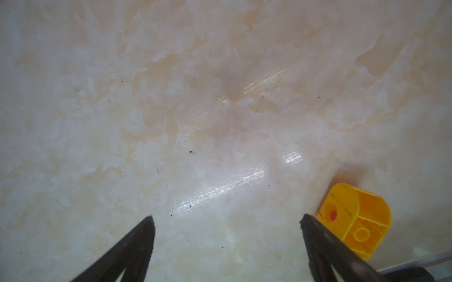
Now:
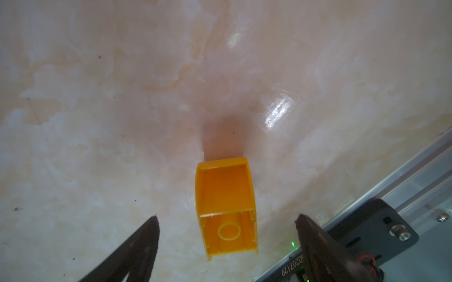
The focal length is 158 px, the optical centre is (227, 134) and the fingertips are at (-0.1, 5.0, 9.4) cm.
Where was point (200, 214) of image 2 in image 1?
[358, 214]
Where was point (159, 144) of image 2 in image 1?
[312, 158]
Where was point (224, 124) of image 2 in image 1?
[358, 166]
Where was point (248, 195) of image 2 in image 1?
[385, 215]
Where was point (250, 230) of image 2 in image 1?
[375, 240]
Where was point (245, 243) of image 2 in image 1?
[365, 247]
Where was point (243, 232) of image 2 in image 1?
[369, 239]
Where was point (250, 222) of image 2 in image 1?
[379, 234]
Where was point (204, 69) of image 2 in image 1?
[368, 131]
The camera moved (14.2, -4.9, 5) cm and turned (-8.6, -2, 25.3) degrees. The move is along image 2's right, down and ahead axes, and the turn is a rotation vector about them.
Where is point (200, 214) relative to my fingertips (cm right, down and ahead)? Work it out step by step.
Same point in image 1: (358, 214)
Lens distortion: small
With the camera's turn undone = (358, 214) rotated by (8.6, 2, -25.3) degrees = (379, 126)
Shift in x = 379 - 200 = 179 px
Pixels from centre = 379 - 227 = 152 px
Depth = (focal length * move right - pixels from centre * move ahead) / shift = (158 * 14.2 - 152 * 5) / 179 = (2243.6 - 760) / 179 = 1483.6 / 179 = 8.3 cm
Right of the camera ≈ -1.4 cm
Down from the camera ≈ 3.9 cm
Offset = (right, down, depth) - fingertips = (-1.4, 3.9, 8.3) - (-0.1, 5.0, 9.4) = (-1.3, -1.1, -1.1) cm
Is that point where the fingertips would close? maybe
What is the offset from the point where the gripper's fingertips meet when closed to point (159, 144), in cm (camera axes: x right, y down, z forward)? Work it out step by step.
Same point in image 1: (312, 158)
Lens distortion: small
With the camera's turn undone = (312, 158) rotated by (8.6, 2, -25.3) degrees = (317, 94)
Shift in x = 317 - 159 = 158 px
Pixels from centre = 317 - 227 = 90 px
Depth = (focal length * move right - pixels from centre * move ahead) / shift = (158 * 14.2 - 90 * 5) / 158 = (2243.6 - 450) / 158 = 1793.6 / 158 = 11.4 cm
Right of the camera = (x - centre x) * depth / focal length = (159 - 227) * 11.4 / 158 = -4.9 cm
Down from the camera = (y - centre y) * depth / focal length = (144 - 134) * 11.4 / 158 = 0.7 cm
Offset = (right, down, depth) - fingertips = (-4.9, 0.7, 11.4) - (-0.1, 5.0, 9.4) = (-4.8, -4.3, 2.0) cm
Is that point where the fingertips would close? no
